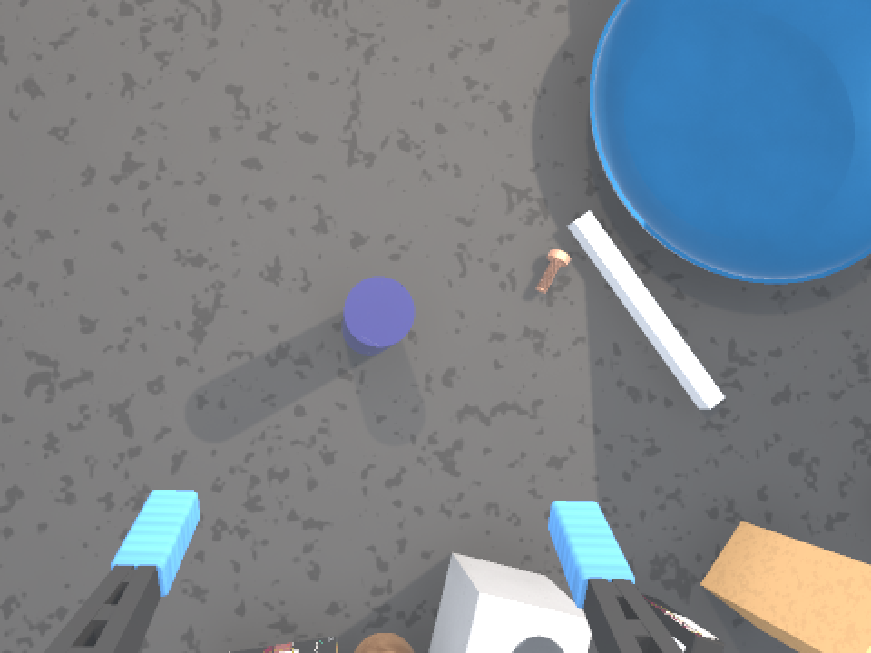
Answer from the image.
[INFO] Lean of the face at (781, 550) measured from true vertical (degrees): 0°
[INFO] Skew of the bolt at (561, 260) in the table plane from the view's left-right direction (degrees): 61°
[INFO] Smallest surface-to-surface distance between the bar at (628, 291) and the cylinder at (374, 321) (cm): 10.7 centimetres
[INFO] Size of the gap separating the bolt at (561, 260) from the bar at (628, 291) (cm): 1.2 centimetres
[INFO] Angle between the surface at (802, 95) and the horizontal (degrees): 0°
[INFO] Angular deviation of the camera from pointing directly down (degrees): 10°
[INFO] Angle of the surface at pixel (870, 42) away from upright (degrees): 54°
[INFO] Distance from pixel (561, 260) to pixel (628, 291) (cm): 3.9 centimetres
